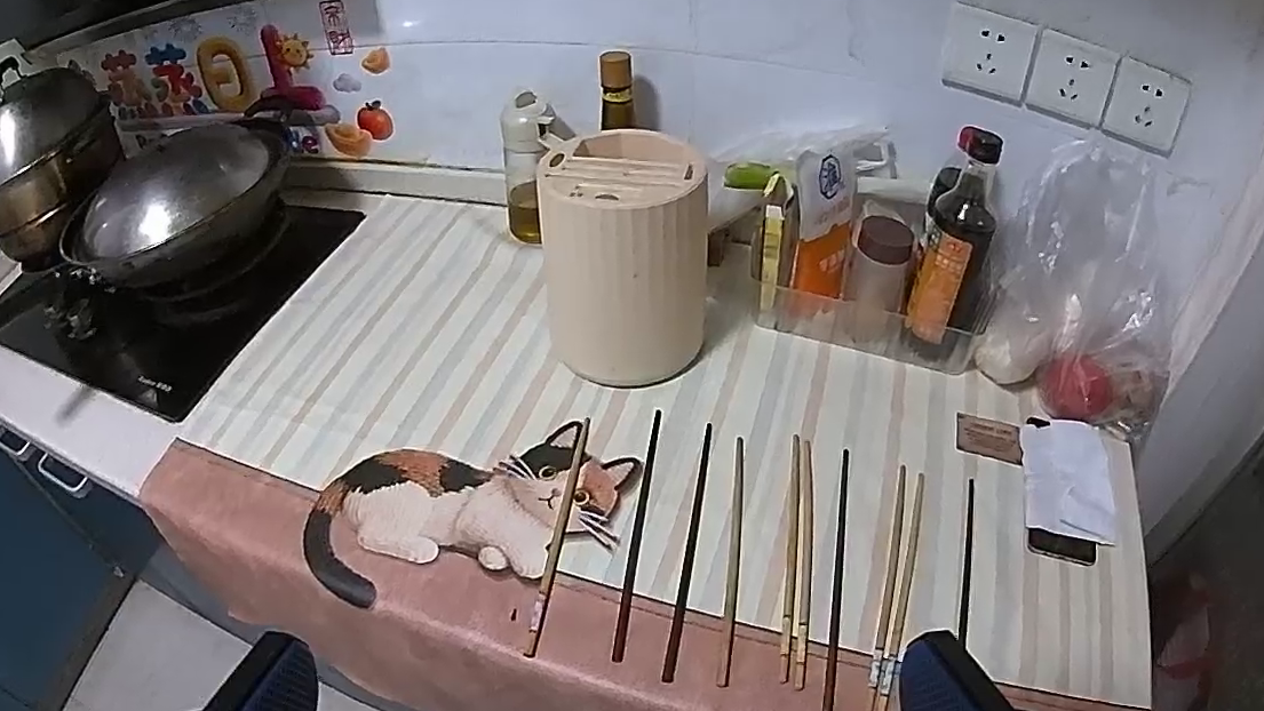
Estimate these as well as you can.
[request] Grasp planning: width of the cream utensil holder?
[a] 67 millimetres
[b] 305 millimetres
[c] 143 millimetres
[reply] c
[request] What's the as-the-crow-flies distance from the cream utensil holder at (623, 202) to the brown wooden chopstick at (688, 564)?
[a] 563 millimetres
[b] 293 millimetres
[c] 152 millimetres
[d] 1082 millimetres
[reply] b
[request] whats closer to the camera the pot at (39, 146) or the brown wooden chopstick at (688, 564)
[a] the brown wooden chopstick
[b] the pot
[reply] a
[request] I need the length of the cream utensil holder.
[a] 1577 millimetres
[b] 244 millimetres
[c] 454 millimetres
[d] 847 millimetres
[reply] b
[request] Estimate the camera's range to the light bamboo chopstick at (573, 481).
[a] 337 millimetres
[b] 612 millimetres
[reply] b
